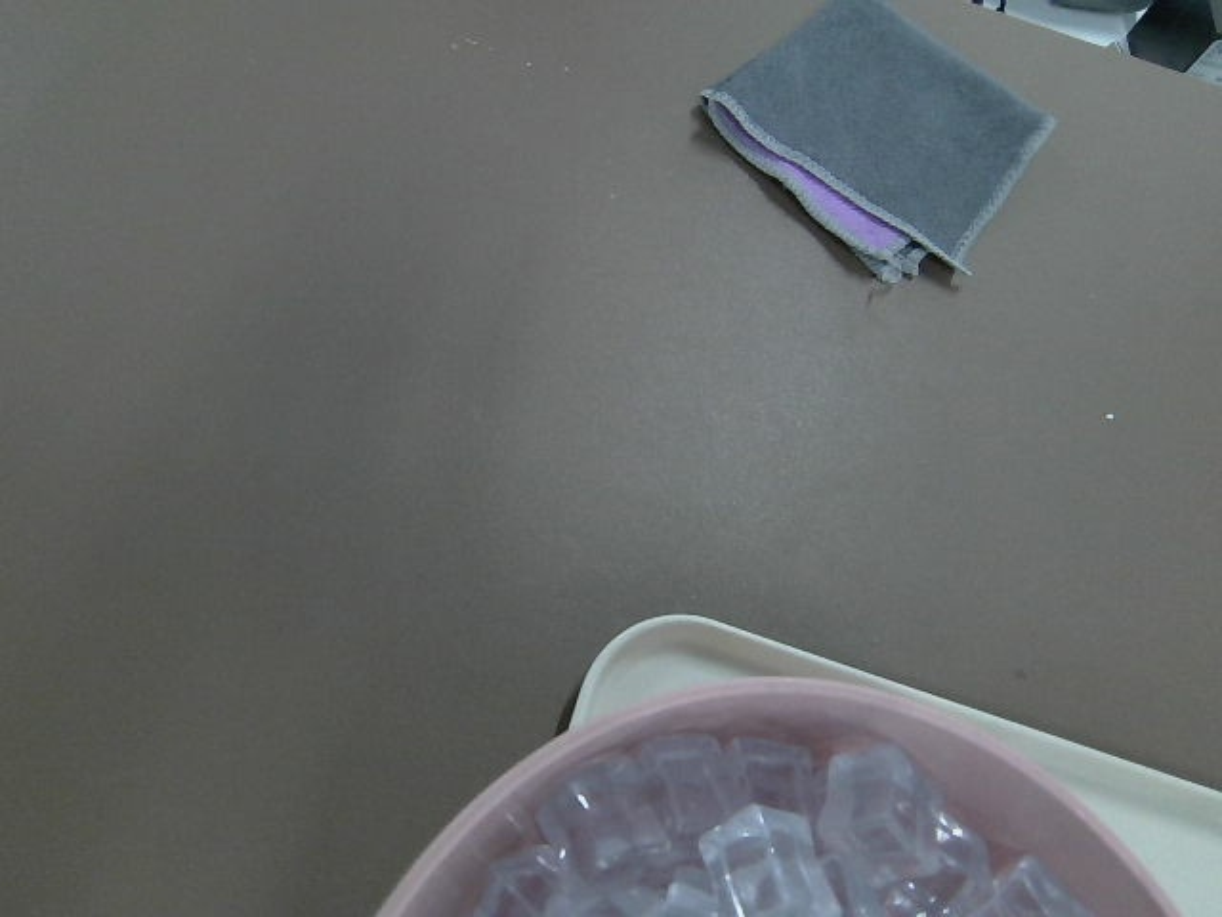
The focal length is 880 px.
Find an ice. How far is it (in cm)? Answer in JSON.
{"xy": [757, 854], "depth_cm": 20.0}
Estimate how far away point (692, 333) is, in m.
0.35
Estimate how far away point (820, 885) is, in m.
0.20
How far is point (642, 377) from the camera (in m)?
0.34
